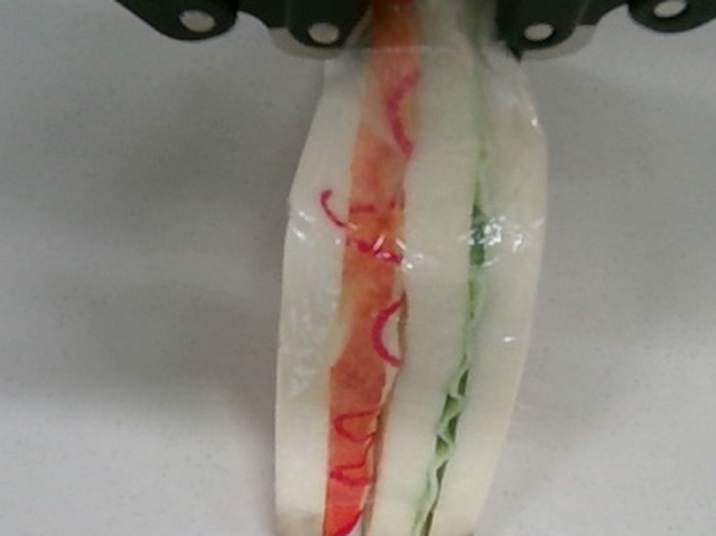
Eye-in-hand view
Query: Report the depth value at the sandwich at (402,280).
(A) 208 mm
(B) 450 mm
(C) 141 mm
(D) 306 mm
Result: C
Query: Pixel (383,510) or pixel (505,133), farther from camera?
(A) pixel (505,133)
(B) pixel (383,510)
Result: B
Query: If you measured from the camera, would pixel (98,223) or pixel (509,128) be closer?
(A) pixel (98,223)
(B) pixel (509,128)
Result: B
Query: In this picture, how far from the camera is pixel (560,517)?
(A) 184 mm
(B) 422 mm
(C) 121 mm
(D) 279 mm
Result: A
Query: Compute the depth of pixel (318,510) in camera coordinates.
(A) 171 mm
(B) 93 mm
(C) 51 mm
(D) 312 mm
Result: A
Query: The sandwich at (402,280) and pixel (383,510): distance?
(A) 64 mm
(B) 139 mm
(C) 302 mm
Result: A
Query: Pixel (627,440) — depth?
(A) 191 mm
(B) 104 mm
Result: A
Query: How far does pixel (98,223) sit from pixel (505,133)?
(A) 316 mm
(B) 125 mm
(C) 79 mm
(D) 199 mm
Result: B
